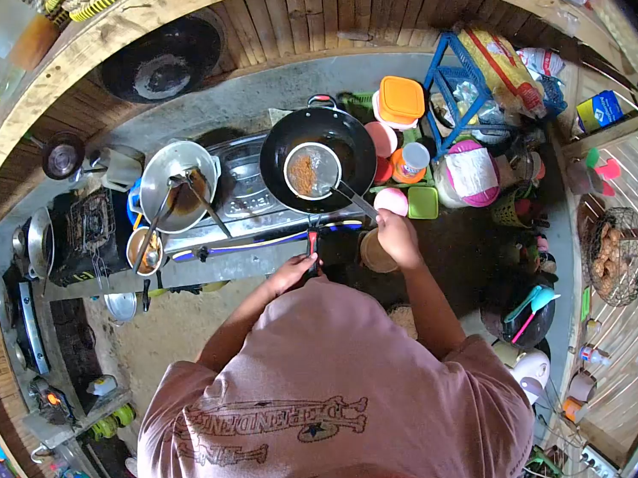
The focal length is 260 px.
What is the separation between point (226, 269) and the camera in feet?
2.99

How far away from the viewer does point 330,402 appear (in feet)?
0.74

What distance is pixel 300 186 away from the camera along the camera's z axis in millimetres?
700

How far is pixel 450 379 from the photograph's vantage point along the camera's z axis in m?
0.24

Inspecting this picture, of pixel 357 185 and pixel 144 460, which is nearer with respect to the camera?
pixel 144 460

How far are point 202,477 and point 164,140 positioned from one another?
1108 mm

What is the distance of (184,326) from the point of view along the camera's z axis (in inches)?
61.95

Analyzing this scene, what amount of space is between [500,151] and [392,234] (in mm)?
741

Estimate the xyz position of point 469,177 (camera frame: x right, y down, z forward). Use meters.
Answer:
(0.457, -0.189, 0.684)

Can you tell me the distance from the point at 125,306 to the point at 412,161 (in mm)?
1901

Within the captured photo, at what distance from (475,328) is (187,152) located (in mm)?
1220

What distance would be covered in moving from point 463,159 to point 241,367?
0.79 meters

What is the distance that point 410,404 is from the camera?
0.21 meters

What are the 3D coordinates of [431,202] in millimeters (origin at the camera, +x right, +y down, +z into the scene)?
(385, -125, 831)

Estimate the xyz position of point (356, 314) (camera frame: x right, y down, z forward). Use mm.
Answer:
(61, 119, 401)

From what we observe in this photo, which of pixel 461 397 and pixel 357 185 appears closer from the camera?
pixel 461 397

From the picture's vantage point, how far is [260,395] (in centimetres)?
23.9

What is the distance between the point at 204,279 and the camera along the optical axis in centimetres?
91.6

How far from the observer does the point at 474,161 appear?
68.8 centimetres

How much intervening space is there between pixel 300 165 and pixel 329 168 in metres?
0.08
